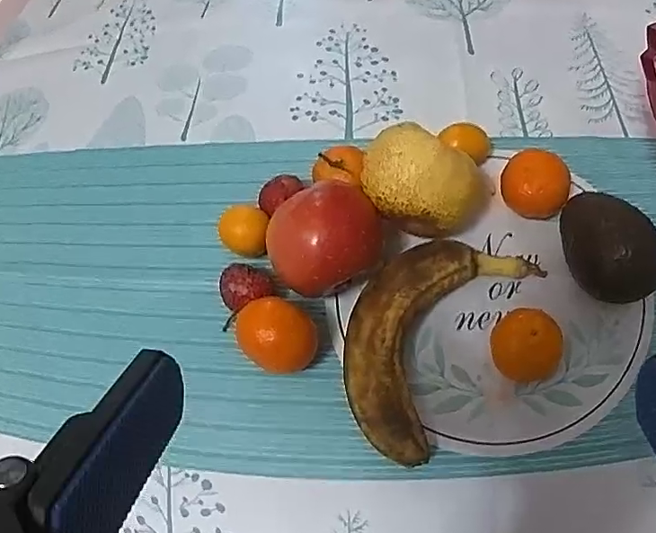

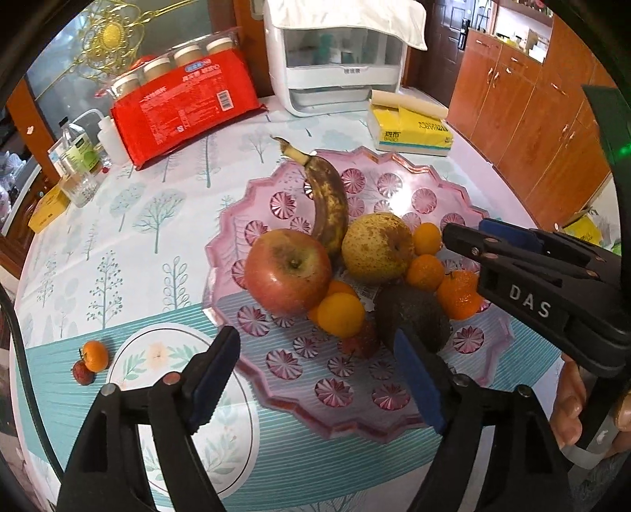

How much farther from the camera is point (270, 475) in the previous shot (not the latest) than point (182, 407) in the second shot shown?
23cm
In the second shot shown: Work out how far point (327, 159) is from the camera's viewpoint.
25cm
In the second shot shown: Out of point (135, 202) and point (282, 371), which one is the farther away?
point (135, 202)
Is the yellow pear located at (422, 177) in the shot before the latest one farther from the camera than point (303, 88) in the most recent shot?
no
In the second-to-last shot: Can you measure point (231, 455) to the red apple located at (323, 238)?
13cm
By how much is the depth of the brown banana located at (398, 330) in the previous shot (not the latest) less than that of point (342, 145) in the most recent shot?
7cm
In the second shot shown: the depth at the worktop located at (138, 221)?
30cm
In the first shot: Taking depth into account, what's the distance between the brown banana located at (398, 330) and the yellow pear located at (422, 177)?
8cm
